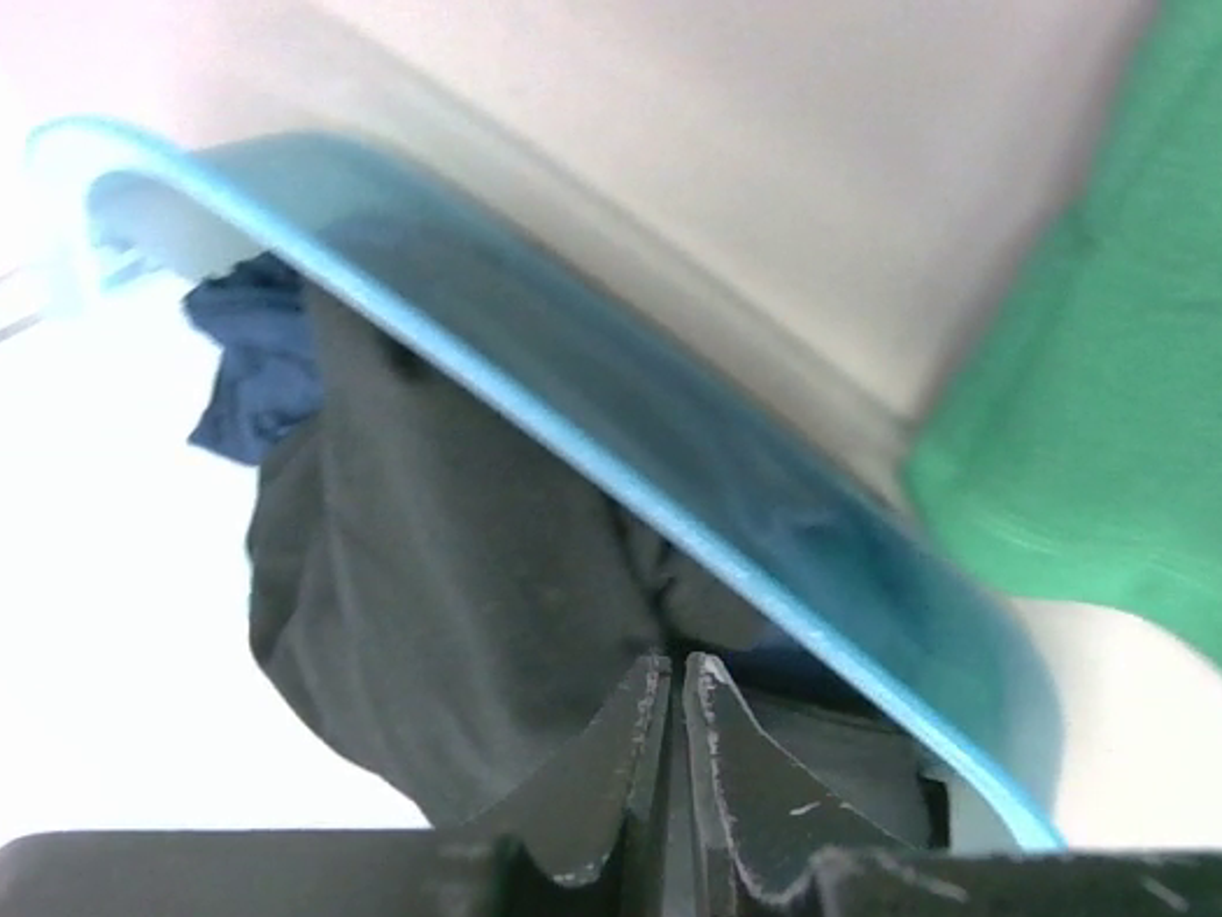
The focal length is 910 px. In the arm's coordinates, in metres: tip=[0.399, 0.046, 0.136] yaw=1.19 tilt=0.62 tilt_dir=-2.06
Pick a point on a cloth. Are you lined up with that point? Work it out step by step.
Cloth: at (268, 389)
Spot straight below the gripper: (963, 353)
Offset right in the picture ≈ -0.218 m
Offset up in the picture ≈ -0.064 m
Picture right, in the arm's axes = (cos(yaw), sin(yaw)) = (cos(1.19), sin(1.19)) = (0.372, 0.928)
Picture up, in the arm's axes = (-sin(yaw), cos(yaw)) = (-0.928, 0.372)
Move = offset right × picture right + offset up × picture up = -0.218 × (0.372, 0.928) + (-0.064) × (-0.928, 0.372) = (-0.022, -0.226) m
Goal = tip + move = (0.399, 0.046) + (-0.022, -0.226) = (0.377, -0.180) m
Length of the move = √((-0.022)² + (-0.226)²) = 0.227 m
Lined up (within 0.02 m)? 0.227 ≥ 0.02, so no
